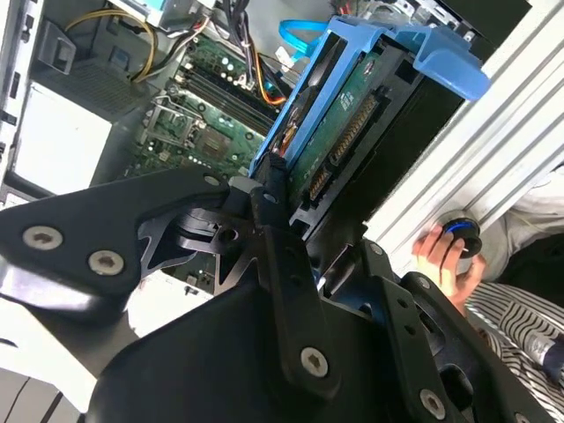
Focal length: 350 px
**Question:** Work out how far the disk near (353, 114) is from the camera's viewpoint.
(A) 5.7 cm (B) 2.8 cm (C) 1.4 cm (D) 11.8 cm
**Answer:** (D) 11.8 cm

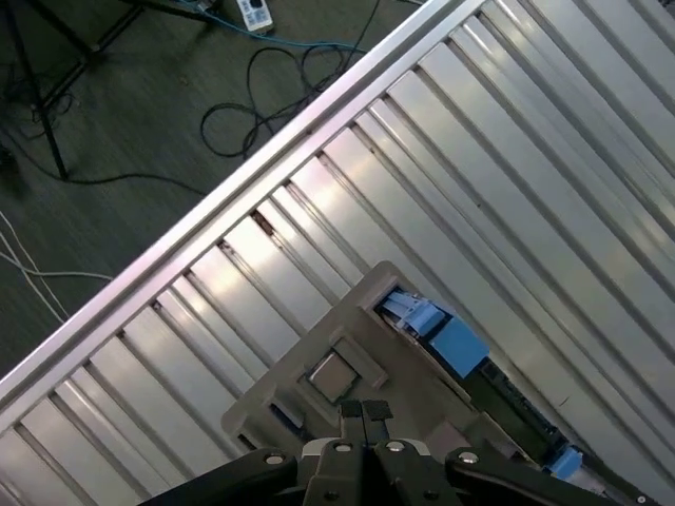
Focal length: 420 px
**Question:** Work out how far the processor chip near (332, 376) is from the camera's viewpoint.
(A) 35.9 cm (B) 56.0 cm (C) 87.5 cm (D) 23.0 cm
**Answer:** (A) 35.9 cm

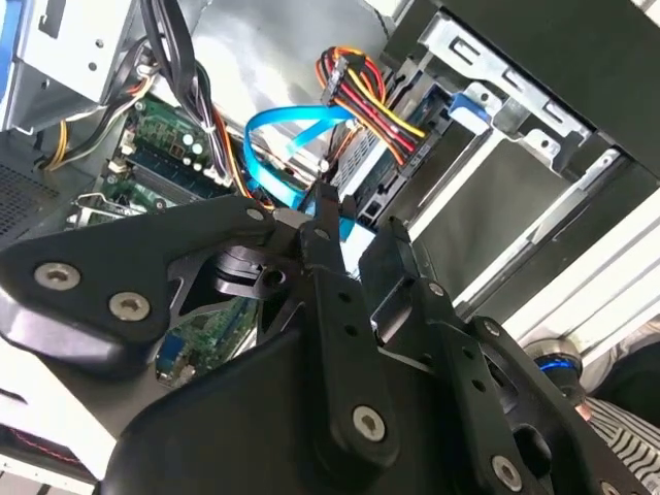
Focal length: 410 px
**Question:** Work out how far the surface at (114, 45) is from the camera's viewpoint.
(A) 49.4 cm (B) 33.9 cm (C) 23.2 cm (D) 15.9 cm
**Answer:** (D) 15.9 cm

